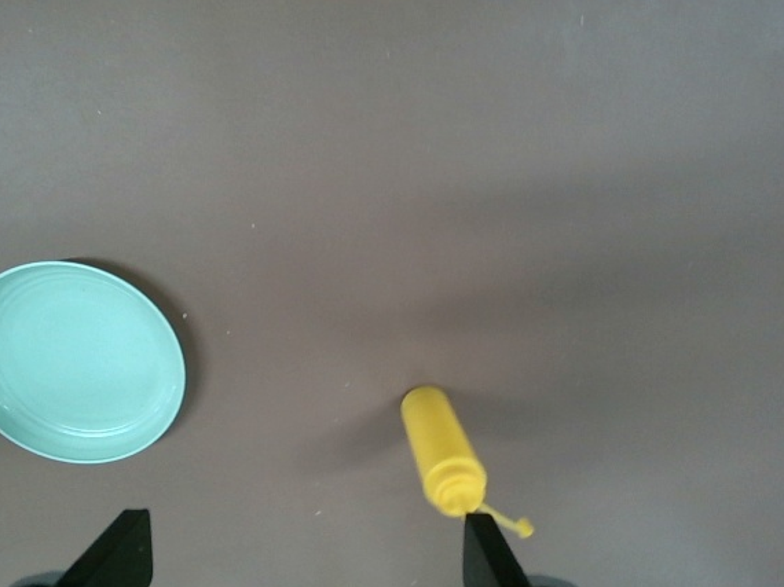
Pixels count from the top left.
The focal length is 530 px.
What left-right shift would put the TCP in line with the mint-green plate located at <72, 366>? 9.7 inches to the left
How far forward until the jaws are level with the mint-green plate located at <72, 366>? About 13.3 inches
